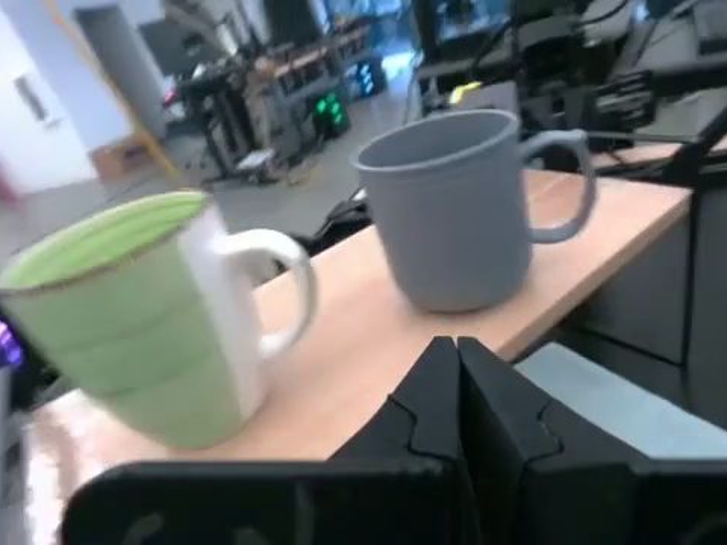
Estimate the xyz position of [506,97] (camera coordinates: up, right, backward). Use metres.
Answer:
(0.171, 0.140, -0.467)

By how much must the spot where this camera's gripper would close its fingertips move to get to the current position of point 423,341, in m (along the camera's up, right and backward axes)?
(-0.017, 0.011, -0.152)

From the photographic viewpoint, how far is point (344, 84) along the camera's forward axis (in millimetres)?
5269

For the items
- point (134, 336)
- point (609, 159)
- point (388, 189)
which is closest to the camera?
point (134, 336)

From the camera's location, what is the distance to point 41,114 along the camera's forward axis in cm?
518.9

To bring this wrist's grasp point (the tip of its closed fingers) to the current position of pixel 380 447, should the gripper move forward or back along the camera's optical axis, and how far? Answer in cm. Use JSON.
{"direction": "back", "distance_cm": 4.7}

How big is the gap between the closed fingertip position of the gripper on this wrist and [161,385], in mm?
142

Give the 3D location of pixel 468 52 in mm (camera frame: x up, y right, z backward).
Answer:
(529, 254, -1157)

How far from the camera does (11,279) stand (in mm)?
196

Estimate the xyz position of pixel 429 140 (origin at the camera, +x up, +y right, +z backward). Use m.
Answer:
(0.078, 0.039, -0.286)

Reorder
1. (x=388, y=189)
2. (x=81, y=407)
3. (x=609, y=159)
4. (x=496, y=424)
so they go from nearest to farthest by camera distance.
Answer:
(x=496, y=424), (x=388, y=189), (x=81, y=407), (x=609, y=159)

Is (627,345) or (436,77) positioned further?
(436,77)

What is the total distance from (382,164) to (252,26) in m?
5.081

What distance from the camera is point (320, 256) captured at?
15.45 inches

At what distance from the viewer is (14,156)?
17.226 feet

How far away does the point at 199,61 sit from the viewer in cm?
465.7

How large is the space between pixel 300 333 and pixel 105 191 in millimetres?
5376

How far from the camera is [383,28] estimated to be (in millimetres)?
5225

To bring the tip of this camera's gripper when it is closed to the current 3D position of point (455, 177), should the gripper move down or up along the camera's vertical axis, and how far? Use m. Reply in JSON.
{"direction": "up", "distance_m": 0.064}

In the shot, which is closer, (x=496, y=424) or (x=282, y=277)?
(x=496, y=424)

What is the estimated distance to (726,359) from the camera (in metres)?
0.361

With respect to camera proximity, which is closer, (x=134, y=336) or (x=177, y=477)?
(x=177, y=477)

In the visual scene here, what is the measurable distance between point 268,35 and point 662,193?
512.0 centimetres

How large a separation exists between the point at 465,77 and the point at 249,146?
161.03 inches

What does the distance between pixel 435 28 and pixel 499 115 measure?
102.2 cm

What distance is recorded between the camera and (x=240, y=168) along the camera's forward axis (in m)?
4.814

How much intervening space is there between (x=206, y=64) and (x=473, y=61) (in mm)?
4170
